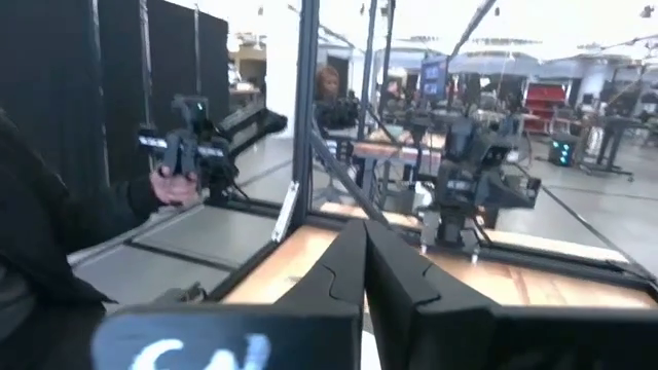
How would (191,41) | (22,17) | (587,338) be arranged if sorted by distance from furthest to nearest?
(191,41), (22,17), (587,338)

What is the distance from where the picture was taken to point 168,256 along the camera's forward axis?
7.585 ft

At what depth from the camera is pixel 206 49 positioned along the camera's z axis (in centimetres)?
300.6

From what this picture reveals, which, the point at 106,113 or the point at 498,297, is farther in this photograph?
the point at 106,113

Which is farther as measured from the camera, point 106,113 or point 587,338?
point 106,113

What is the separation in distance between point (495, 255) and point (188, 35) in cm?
292.5

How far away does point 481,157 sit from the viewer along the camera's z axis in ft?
1.797

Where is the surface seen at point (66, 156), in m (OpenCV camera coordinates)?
(-1.562, -0.152, 1.977)

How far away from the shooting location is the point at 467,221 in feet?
2.421

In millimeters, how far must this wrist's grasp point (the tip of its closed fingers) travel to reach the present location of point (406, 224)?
764

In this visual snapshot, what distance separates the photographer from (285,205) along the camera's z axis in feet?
2.649

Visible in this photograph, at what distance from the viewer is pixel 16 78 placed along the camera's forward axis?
1.705 meters

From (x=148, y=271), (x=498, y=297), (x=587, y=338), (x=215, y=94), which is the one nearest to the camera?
(x=587, y=338)

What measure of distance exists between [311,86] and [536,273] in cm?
62.2

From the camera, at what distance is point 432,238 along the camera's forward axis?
0.754 metres

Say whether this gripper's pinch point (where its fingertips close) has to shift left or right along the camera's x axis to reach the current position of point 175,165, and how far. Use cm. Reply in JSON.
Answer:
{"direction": "left", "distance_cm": 25.0}

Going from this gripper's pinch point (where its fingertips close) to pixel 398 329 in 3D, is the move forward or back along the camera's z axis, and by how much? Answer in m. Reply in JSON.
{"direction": "back", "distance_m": 0.043}

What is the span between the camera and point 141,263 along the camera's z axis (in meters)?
2.200

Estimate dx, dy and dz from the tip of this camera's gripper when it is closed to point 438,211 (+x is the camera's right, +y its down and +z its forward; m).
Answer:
(0.240, 0.047, 0.644)

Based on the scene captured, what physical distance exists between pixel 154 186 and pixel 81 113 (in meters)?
1.980

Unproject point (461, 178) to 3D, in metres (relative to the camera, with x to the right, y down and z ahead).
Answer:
(0.230, -0.007, 0.573)

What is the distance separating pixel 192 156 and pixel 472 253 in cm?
59.3

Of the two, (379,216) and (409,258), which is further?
(379,216)

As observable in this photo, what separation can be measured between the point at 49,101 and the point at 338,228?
197.7 centimetres

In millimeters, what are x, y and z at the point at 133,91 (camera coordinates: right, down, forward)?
(-1396, -648, 2379)

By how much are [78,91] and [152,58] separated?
65.0cm

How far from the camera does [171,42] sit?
2.628 metres
